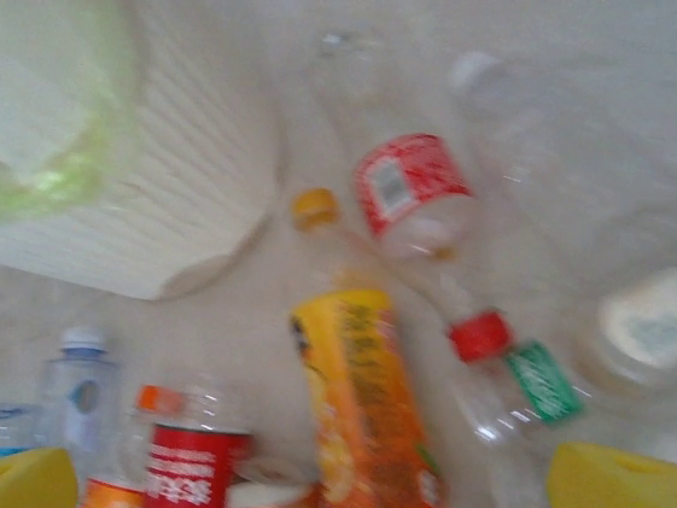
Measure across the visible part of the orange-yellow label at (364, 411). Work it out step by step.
Real size ≈ 5.3 cm
Opposite edges: (316, 424), (413, 400)
Size in pixels = √((413 − 316)² + (424 − 400)²) = 100 px
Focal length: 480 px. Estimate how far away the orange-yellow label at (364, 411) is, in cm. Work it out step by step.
Distance = focal length × real size / size in pixels = 480 × 5.3 / 100 = 25.4 cm
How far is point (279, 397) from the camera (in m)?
0.329
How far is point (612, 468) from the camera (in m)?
0.076
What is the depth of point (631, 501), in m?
0.070
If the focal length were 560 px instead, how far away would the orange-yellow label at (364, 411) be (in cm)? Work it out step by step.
Distance = focal length × real size / size in pixels = 560 × 5.3 / 100 = 29.7 cm
